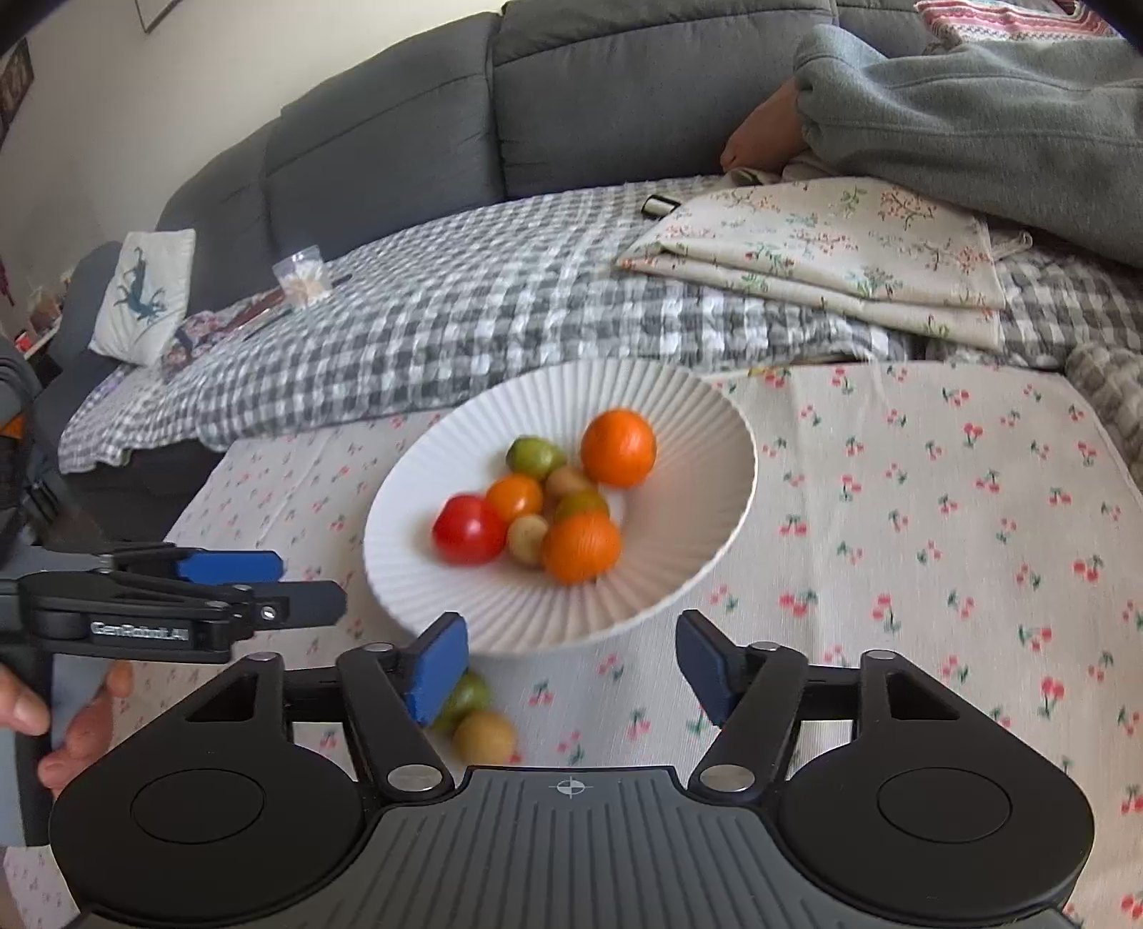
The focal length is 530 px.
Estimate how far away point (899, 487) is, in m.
0.25
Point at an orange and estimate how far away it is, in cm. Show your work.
Location: (616, 449)
Endpoints: (609, 484), (629, 409)
Span in pixels = √((629 - 609)² + (484 - 409)²) = 78 px
Real span ≈ 4.1 cm
Distance from the camera = focal length · real span / span in pixels = 530 · 4.1 / 78 = 27.9 cm
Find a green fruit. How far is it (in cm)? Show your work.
Location: (533, 456)
Endpoints: (509, 449), (559, 466)
Span in pixels = √((559 - 509)² + (466 - 449)²) = 53 px
Real span ≈ 3.1 cm
Distance from the camera = focal length · real span / span in pixels = 530 · 3.1 / 53 = 31.0 cm
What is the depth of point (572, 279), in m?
0.44
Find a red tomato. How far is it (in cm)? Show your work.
Location: (470, 534)
Endpoints: (445, 505), (490, 560)
Span in pixels = √((490 - 445)² + (560 - 505)²) = 71 px
Real span ≈ 3.7 cm
Distance from the camera = focal length · real span / span in pixels = 530 · 3.7 / 71 = 27.6 cm
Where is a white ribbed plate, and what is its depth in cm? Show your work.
Location: (684, 514)
Endpoints: (369, 582), (751, 433)
Span in pixels = √((751 - 369)² + (582 - 433)²) = 410 px
Real span ≈ 20.8 cm
Distance from the camera = focal length · real span / span in pixels = 530 · 20.8 / 410 = 26.9 cm
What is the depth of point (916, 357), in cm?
32.1
